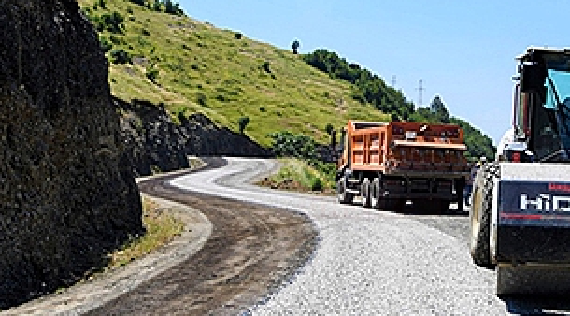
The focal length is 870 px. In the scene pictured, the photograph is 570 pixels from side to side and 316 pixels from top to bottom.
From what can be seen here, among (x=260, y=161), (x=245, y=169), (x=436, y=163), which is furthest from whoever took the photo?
(x=260, y=161)

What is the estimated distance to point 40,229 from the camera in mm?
12796

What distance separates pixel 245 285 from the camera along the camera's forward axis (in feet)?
38.0

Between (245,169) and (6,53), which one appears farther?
(245,169)

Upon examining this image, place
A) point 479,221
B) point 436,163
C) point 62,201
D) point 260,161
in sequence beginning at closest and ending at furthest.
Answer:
point 479,221 → point 62,201 → point 436,163 → point 260,161

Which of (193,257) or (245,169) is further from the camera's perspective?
(245,169)

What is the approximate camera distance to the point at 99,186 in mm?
16735

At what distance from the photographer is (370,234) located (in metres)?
17.9

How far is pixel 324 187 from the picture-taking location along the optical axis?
42.3m

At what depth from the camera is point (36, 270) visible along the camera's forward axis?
12221mm

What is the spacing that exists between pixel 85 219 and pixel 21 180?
296cm

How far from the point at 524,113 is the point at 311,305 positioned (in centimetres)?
453

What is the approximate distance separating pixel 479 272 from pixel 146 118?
5129 cm

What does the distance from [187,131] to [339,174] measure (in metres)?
42.8

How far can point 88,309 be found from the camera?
10084 mm

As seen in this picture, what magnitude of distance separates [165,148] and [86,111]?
147 feet

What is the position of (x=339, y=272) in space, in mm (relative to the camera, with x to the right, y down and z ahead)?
(773, 1617, 12299)

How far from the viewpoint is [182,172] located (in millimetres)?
57981

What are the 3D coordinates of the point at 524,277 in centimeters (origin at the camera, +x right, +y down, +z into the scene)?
(256, 128, 910)

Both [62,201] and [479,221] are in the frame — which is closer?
[479,221]

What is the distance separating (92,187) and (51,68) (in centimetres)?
231

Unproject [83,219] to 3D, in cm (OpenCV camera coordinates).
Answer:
(-347, 107, 1551)

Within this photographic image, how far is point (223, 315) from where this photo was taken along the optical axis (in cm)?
932
